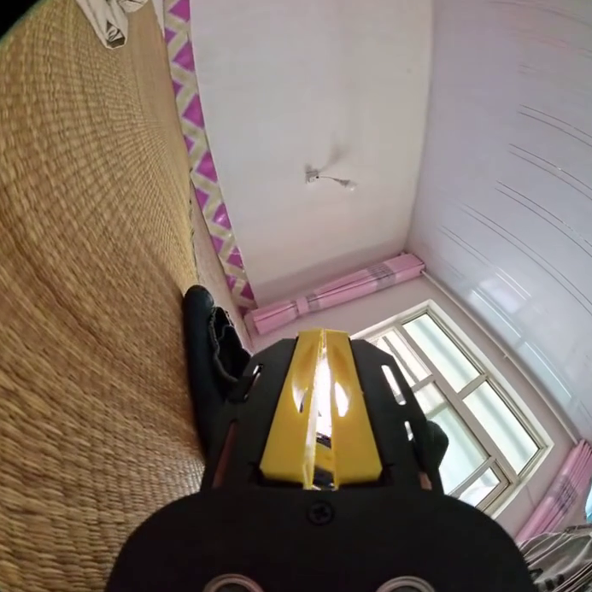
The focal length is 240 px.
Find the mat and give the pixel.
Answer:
(43, 296)

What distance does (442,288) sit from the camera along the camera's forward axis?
3166 mm

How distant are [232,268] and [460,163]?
2937 millimetres

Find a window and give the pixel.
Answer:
(478,415)

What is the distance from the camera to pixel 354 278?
10.744 feet

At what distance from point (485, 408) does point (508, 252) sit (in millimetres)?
1836

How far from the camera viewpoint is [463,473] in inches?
62.97

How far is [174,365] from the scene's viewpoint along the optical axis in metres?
0.337

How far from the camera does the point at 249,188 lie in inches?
91.07

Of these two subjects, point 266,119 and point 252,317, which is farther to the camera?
point 252,317

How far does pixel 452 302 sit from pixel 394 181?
1.886m

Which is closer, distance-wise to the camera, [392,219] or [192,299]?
[192,299]

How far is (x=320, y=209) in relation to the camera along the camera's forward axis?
2.761 metres

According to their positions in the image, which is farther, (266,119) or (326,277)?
(326,277)

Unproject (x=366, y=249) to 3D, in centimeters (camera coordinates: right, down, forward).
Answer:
(101.2, -69.4, 341.7)

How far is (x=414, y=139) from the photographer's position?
7.920 feet

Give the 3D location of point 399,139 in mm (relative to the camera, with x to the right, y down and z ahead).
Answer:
(1142, -1896, 2371)

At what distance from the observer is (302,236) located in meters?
2.927

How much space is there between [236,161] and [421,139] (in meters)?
2.237
